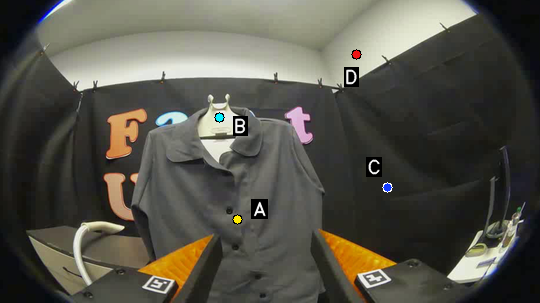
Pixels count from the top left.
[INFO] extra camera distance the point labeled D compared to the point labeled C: 77 cm
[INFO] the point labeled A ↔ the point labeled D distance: 236 cm
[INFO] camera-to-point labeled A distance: 39 cm
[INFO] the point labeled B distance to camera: 51 cm
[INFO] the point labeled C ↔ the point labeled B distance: 112 cm
